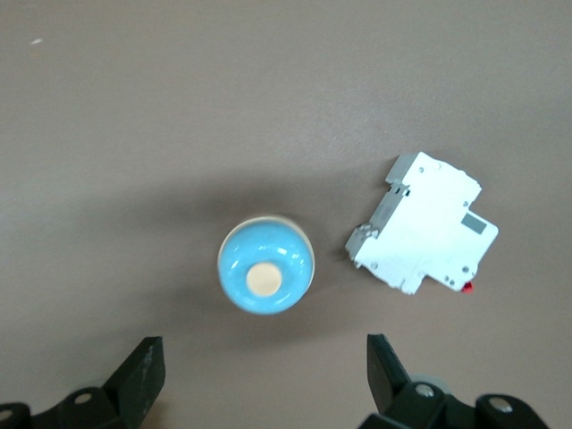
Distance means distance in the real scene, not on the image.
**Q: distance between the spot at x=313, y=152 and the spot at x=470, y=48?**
5 in

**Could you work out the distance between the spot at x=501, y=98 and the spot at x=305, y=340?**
8 in

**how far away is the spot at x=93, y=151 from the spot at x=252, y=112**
4 in

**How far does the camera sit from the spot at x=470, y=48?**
9 in

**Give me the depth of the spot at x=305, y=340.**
10 in

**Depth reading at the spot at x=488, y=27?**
9 in

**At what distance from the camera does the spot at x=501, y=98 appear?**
9 in

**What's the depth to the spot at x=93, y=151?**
9 in

